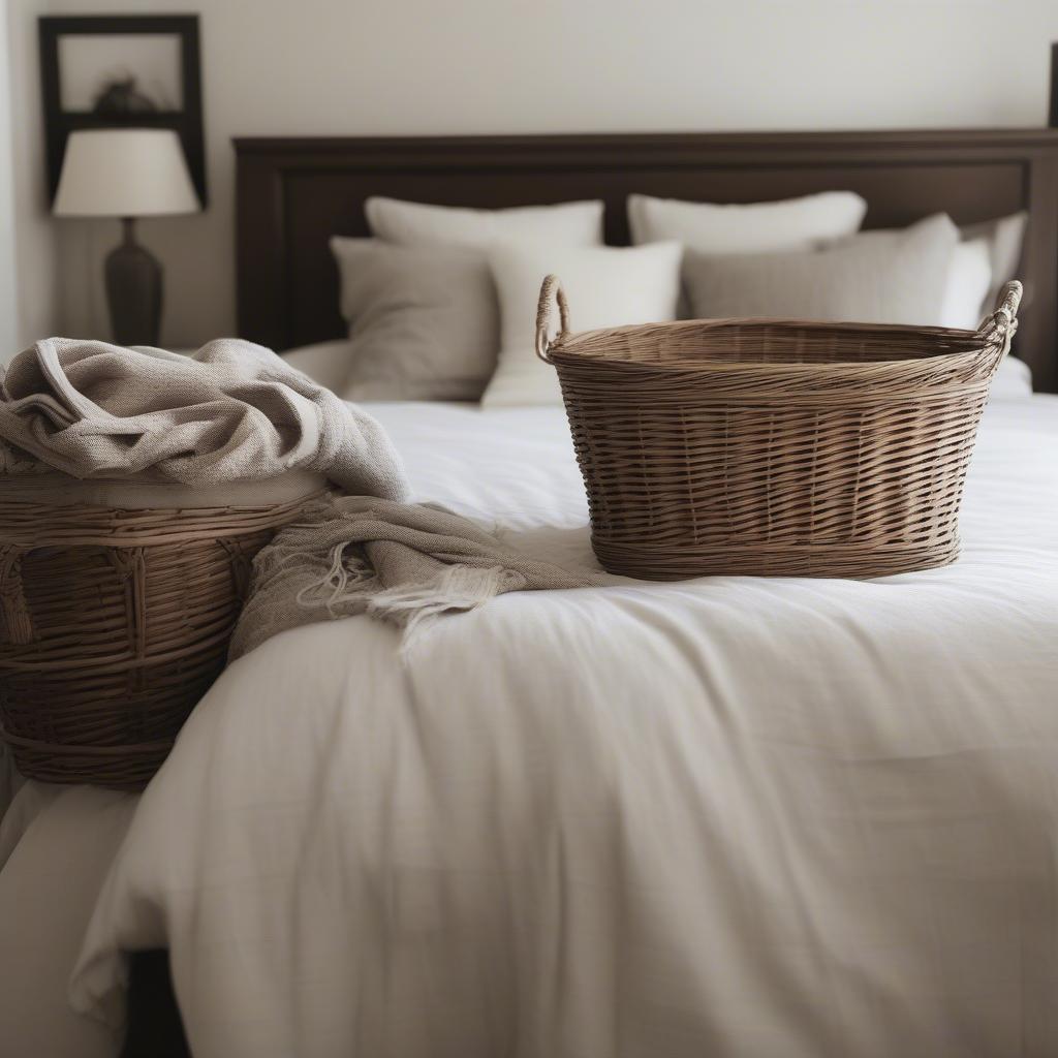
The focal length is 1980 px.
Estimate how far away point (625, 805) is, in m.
2.304
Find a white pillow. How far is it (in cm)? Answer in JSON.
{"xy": [747, 223], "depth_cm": 408.8}
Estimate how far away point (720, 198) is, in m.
4.269
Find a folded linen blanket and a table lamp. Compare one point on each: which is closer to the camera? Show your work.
Folded linen blanket: at (384, 569), depth ≈ 252.3 cm
Table lamp: at (128, 196), depth ≈ 416.5 cm
Comparison: 252.3 < 416.5
Answer: folded linen blanket
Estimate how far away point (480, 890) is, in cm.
231.6
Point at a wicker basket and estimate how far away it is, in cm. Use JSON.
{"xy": [774, 441], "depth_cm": 248.5}
